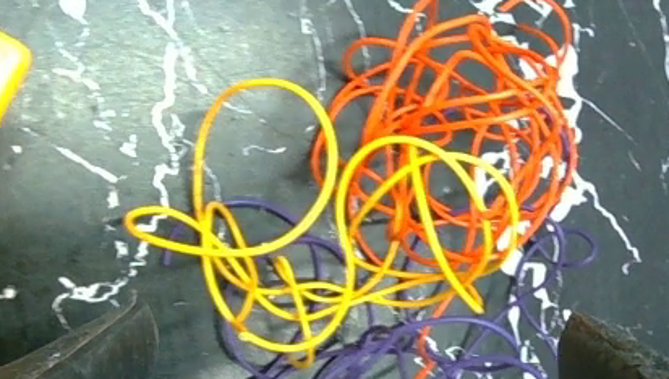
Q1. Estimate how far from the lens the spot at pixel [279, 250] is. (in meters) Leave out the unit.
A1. 0.225

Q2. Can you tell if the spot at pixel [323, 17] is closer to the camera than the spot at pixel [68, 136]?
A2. No.

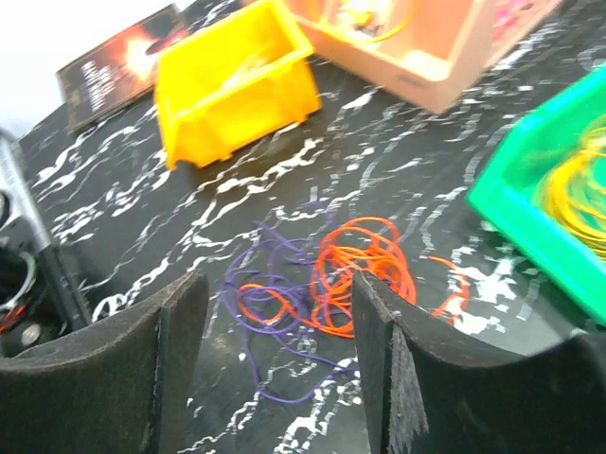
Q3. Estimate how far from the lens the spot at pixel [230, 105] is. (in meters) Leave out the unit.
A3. 0.391

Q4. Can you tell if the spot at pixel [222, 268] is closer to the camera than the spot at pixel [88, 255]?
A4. Yes.

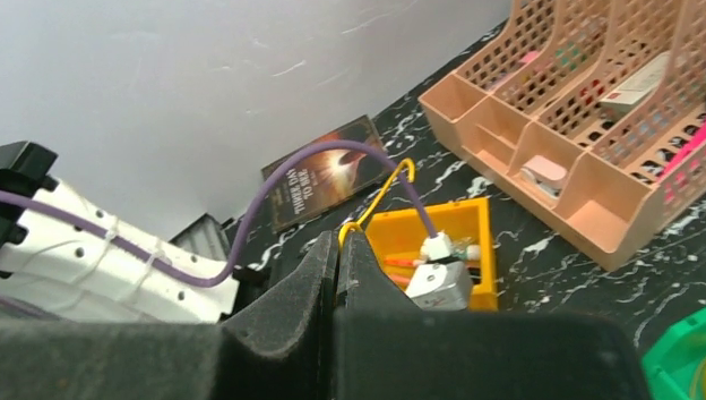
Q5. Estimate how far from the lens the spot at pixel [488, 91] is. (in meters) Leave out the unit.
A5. 0.705

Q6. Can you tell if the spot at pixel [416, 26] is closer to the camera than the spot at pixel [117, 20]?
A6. No.

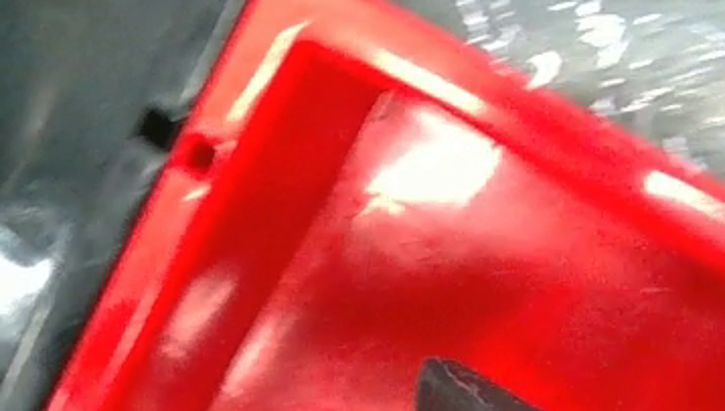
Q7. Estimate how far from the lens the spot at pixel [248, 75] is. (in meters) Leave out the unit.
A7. 0.144

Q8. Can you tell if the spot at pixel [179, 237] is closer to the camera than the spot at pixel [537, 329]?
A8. Yes.

